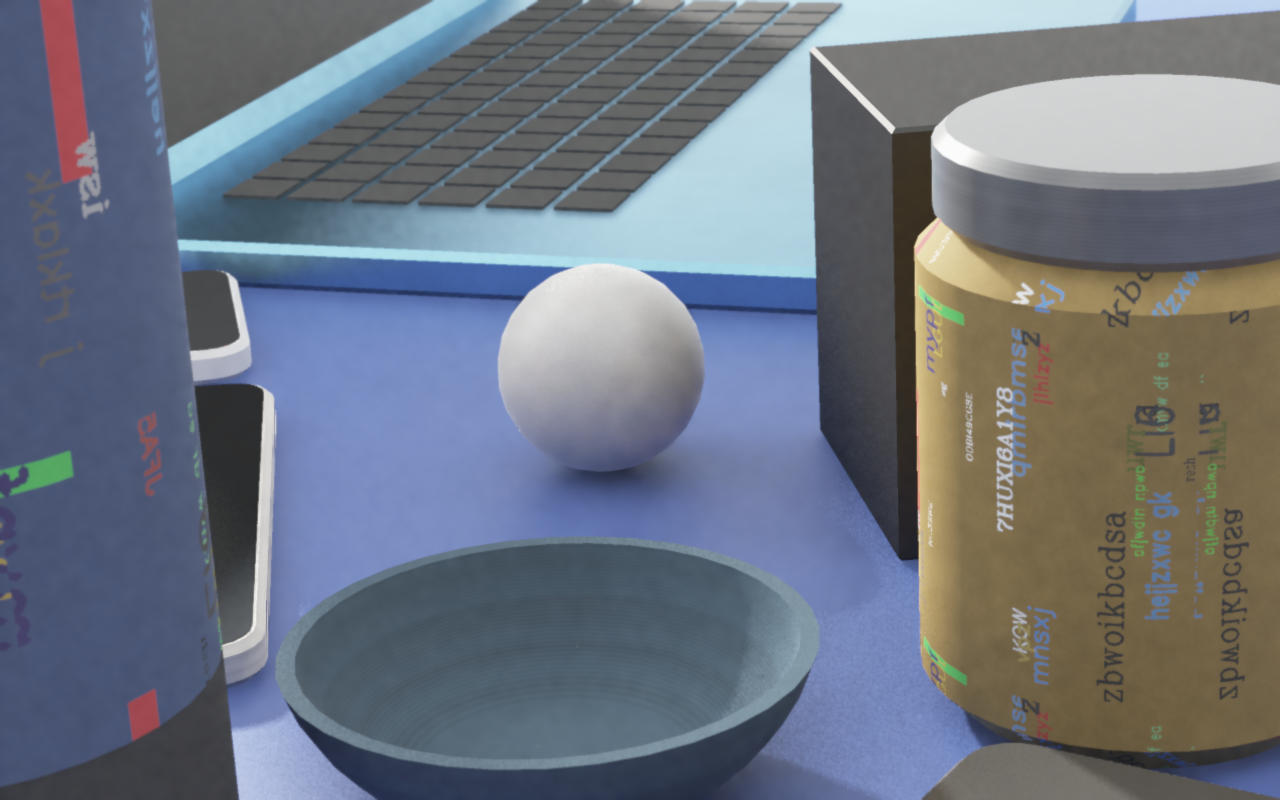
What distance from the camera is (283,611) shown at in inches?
19.42

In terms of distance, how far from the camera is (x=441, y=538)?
52.3cm

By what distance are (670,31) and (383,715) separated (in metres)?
0.499

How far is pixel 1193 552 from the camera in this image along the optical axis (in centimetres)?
40.1

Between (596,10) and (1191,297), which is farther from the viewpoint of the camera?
(596,10)

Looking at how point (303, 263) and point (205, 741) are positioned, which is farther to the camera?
point (303, 263)

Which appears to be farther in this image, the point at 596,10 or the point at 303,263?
the point at 596,10

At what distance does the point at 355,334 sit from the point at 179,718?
28.8 centimetres

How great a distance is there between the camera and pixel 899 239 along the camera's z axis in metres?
0.479

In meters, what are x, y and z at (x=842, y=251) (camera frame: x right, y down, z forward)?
(0.040, -0.029, 0.526)

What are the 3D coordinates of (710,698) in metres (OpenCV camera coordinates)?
(0.011, 0.048, 0.434)

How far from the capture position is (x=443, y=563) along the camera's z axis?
1.474 feet

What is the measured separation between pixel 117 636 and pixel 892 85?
212mm

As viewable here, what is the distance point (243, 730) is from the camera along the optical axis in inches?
17.63

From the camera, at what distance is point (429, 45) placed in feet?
2.948

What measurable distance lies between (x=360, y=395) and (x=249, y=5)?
0.241 m

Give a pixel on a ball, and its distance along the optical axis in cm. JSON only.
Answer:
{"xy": [601, 367], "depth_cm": 52.7}

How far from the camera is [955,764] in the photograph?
0.424 metres
